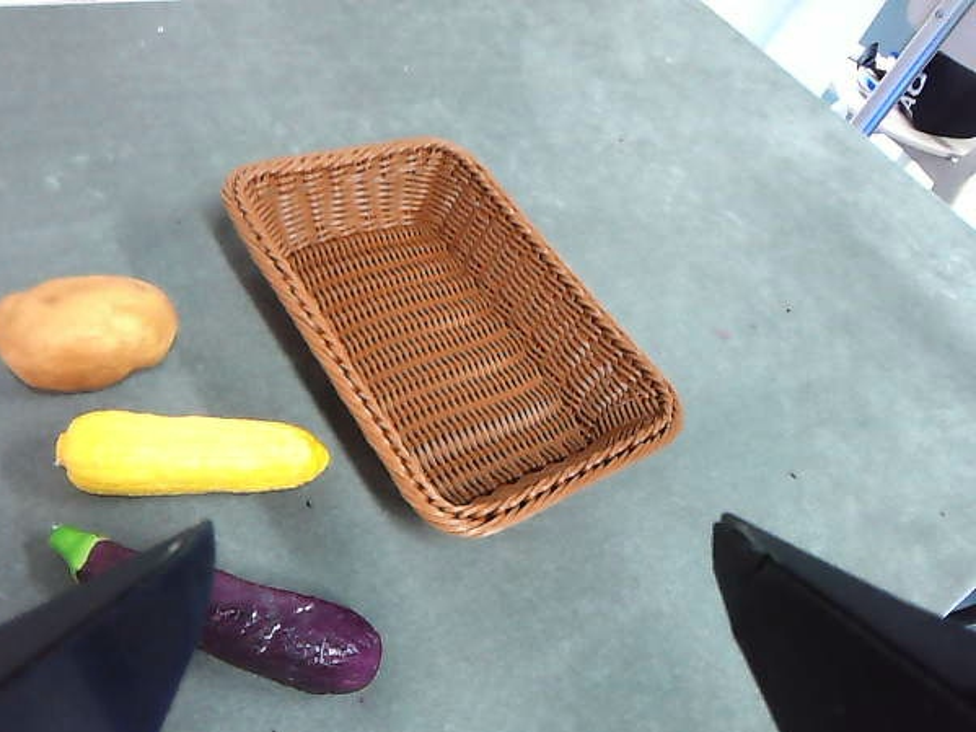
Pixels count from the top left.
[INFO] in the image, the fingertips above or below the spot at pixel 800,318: Below.
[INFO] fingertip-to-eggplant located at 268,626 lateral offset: 9.1 centimetres left.
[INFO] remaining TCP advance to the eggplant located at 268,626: 16.6 centimetres.
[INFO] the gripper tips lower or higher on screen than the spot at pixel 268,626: Higher.
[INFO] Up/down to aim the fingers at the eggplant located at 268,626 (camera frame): Down.
